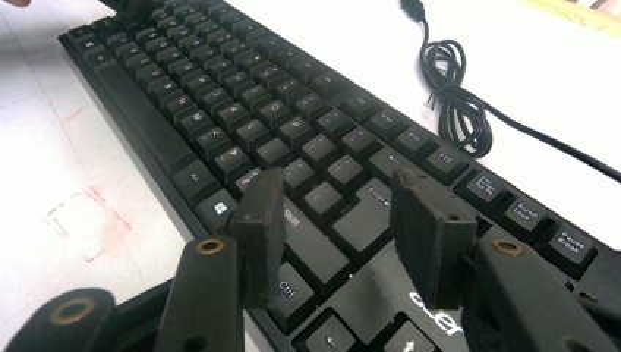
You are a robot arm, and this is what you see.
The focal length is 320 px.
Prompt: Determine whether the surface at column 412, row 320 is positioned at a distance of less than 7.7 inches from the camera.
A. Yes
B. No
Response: A

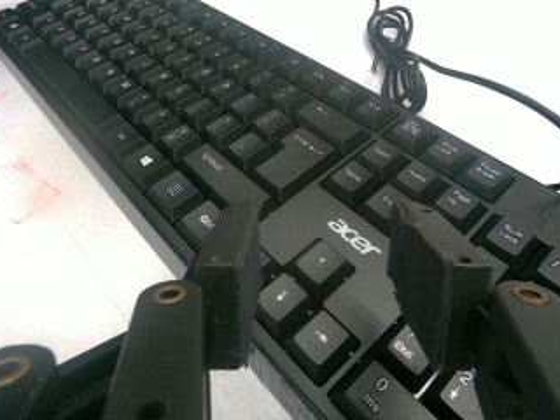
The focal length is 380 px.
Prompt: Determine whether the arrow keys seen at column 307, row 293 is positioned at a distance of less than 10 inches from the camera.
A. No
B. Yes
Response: B

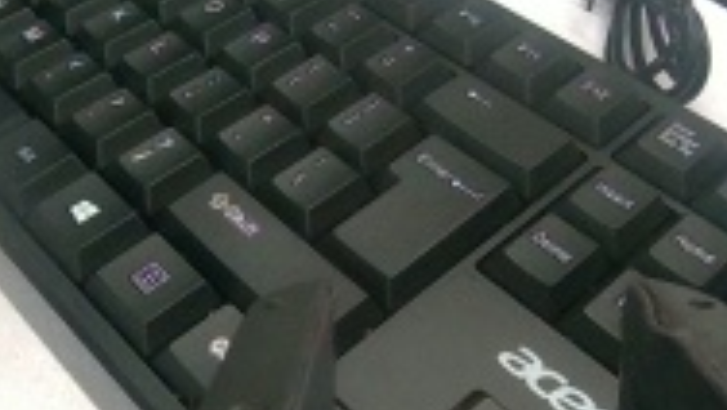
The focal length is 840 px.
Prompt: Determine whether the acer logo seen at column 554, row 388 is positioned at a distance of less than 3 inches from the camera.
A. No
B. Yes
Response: A

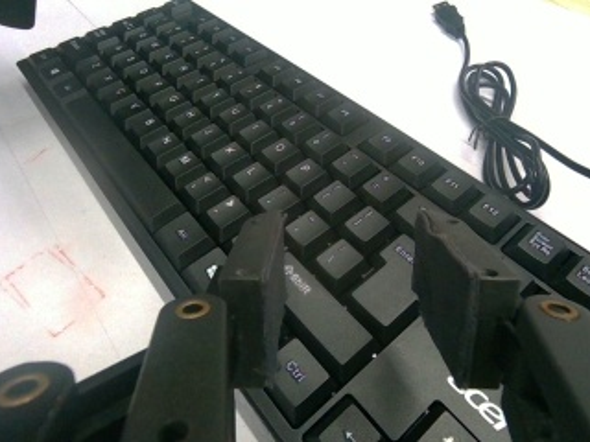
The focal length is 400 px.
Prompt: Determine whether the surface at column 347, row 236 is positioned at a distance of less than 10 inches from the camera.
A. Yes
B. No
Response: A

